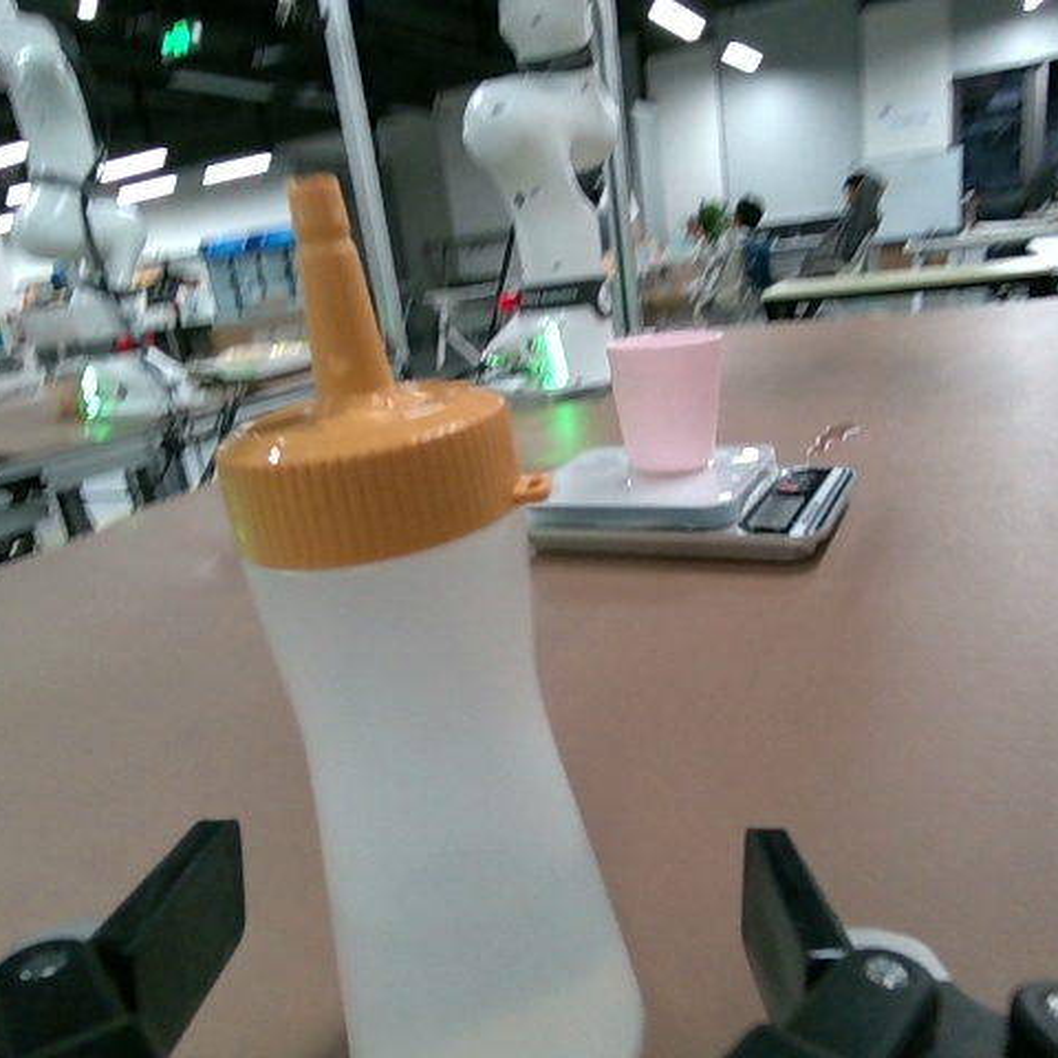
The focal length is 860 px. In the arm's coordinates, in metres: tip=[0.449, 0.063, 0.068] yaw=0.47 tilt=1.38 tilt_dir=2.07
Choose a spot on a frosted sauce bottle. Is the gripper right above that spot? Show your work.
Frosted sauce bottle: at (371, 497)
Going straight down, the gripper lands at: (500, 843)
Error right in the image ≈ -0.006 m
Error up in the image ≈ -0.012 m (measured parallel to the ground, though from here the point appears above the landing spot)
Image right, in the arm's axes = (cos(yaw), sin(yaw)) = (cos(0.47), sin(0.47)) = (0.892, 0.453)
Image up, in the arm's axes = (-sin(yaw), cos(yaw)) = (-0.453, 0.892)
Move = error right × image right + error up × image up = -0.006 × (0.892, 0.453) + (-0.012) × (-0.453, 0.892) = (0.000, -0.013) m
Target = tip + move = (0.449, 0.063) + (0.000, -0.013) = (0.449, 0.050) m
Distance to move = √(0.000² + (-0.013)²) = 0.013 m
Lined up (within 0.02 m)? 0.013 < 0.02, so yes
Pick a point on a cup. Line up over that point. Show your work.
Cup: at (666, 373)
Going straight down, the gripper lands at: (500, 843)
Error right in the image ≈ 0.088 m
Error up in the image ≈ 0.387 m
Image right, in the arm's axes = (cos(yaw), sin(yaw)) = (cos(0.47), sin(0.47)) = (0.892, 0.453)
Image up, in the arm's axes = (-sin(yaw), cos(yaw)) = (-0.453, 0.892)
Move = error right × image right + error up × image up = 0.088 × (0.892, 0.453) + 0.387 × (-0.453, 0.892) = (-0.097, 0.385) m
Target = tip + move = (0.449, 0.063) + (-0.097, 0.385) = (0.352, 0.448) m
Distance to move = √((-0.097)² + 0.385²) = 0.397 m
Already lined up (within 0.02 m)? 0.397 ≥ 0.02, so no
